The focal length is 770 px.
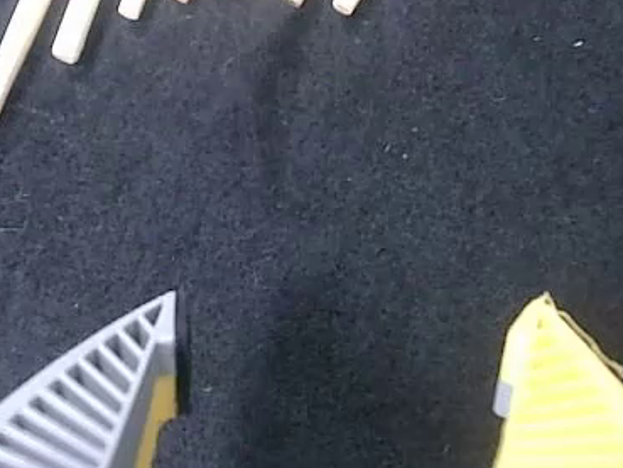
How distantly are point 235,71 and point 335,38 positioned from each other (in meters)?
0.021

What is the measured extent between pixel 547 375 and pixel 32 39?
0.386 ft

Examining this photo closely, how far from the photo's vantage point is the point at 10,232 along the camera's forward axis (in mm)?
151

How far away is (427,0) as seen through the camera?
156mm

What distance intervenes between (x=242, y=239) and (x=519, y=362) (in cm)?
5.5

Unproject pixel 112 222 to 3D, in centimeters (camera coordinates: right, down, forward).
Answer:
(-4.0, -0.2, 15.1)

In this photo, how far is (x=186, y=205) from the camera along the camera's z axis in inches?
5.93

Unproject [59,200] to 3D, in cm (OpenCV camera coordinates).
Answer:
(-5.1, -0.7, 15.2)

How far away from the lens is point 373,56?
0.508 feet

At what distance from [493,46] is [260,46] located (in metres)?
0.046

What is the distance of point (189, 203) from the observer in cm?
15.1

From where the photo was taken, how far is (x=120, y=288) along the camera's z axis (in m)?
0.148

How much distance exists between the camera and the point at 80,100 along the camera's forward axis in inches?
6.09

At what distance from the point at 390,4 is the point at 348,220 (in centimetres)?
4.5

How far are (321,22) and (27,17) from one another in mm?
61

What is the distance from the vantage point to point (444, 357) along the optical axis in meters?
0.146

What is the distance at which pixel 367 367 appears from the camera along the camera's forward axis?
0.146 meters

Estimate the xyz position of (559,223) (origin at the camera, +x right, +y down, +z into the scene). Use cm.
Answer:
(4.5, -0.2, 14.9)
